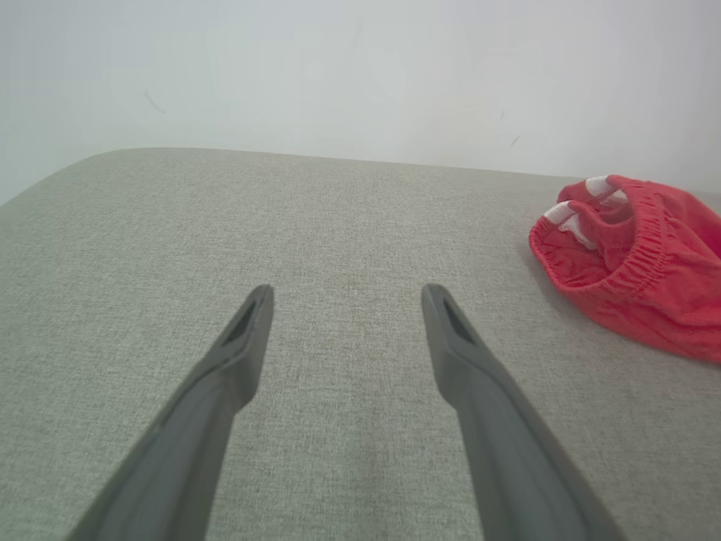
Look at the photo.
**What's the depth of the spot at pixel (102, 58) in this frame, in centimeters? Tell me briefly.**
The spot at pixel (102, 58) is at a depth of 52.0 cm.

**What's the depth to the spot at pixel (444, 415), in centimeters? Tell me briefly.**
The spot at pixel (444, 415) is at a depth of 17.6 cm.

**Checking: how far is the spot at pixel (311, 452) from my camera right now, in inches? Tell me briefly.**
The depth of the spot at pixel (311, 452) is 6.2 in.

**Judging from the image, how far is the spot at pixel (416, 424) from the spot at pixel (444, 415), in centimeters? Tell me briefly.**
From the spot at pixel (416, 424) to the spot at pixel (444, 415) it is 1.6 cm.

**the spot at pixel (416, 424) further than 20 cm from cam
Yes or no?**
No.

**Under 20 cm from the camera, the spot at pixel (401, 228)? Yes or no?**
No.

